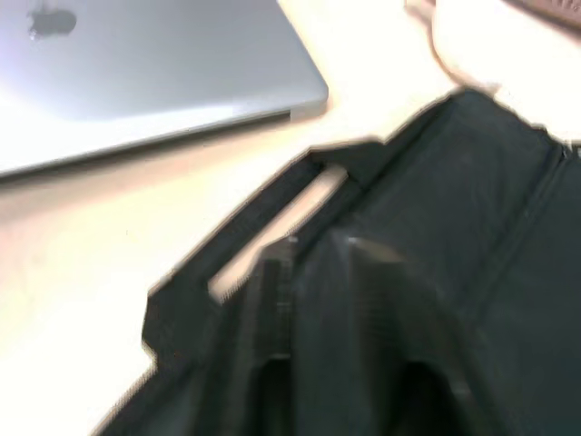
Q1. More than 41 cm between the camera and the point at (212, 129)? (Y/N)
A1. N

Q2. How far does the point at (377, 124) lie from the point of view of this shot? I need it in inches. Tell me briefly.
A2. Measured from the camera, the point at (377, 124) is 10.3 in away.

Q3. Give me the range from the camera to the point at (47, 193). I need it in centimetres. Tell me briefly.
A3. The point at (47, 193) lies at roughly 19.0 cm from the camera.

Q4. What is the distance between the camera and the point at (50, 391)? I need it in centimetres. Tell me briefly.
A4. Relative to the camera, the point at (50, 391) sits at a depth of 15.3 cm.

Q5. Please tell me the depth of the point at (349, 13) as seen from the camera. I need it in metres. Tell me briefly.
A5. Seen from the camera, the point at (349, 13) lies at a depth of 0.317 m.

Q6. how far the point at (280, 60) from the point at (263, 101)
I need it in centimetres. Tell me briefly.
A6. The point at (280, 60) and the point at (263, 101) sit about 4.0 cm from each other.

